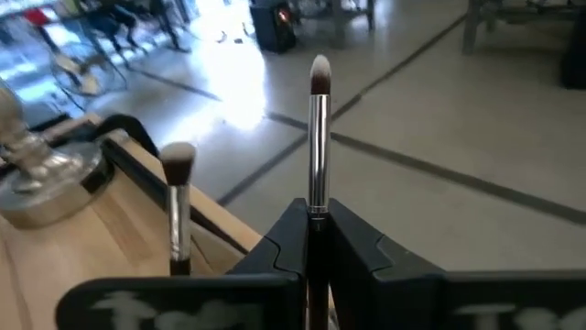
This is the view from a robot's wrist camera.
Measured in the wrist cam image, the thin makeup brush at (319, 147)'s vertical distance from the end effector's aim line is 1.0 in up.
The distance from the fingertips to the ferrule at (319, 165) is 0.9 in.
